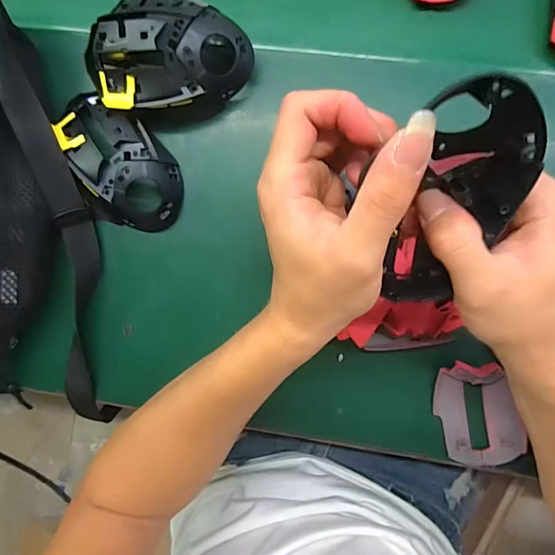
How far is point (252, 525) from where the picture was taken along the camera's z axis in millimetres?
392

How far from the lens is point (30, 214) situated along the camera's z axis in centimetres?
30.0

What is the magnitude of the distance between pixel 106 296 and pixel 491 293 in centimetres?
27.3

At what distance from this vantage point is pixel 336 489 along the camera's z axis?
41.1 centimetres

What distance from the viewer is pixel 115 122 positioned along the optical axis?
12.05 inches

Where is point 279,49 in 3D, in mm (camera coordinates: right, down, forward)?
(1, -183, 330)

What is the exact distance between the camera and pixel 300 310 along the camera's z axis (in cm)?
21.5

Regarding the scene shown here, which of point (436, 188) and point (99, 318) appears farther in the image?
point (99, 318)

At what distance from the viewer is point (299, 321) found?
0.220m

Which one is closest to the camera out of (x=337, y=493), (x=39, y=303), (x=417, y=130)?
(x=417, y=130)

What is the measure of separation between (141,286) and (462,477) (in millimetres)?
375

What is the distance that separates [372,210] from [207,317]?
20.2cm

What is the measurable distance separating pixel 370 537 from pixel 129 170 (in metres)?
0.363

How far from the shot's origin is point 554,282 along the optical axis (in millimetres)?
202

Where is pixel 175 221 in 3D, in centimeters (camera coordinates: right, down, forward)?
(-8.3, -4.6, 33.5)

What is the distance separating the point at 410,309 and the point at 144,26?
0.866ft

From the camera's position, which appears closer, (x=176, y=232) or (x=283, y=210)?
(x=283, y=210)

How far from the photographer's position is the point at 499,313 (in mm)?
205

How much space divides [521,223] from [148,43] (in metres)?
0.251

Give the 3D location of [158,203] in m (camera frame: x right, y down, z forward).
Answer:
(-0.091, -0.057, 0.317)

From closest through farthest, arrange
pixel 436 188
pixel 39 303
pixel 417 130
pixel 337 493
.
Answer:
pixel 417 130
pixel 436 188
pixel 39 303
pixel 337 493

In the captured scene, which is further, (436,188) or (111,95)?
(111,95)

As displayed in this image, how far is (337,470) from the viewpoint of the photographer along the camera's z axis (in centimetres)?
44.1
